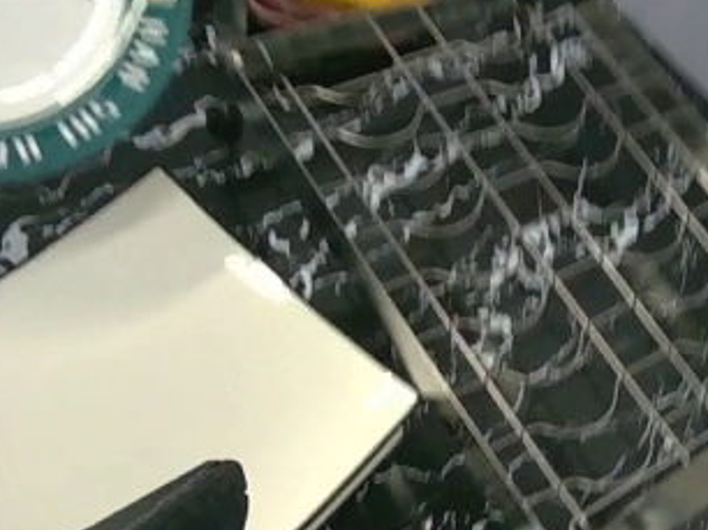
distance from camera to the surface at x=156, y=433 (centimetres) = 48.9
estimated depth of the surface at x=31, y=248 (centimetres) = 57.4
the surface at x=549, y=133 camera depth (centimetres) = 69.6
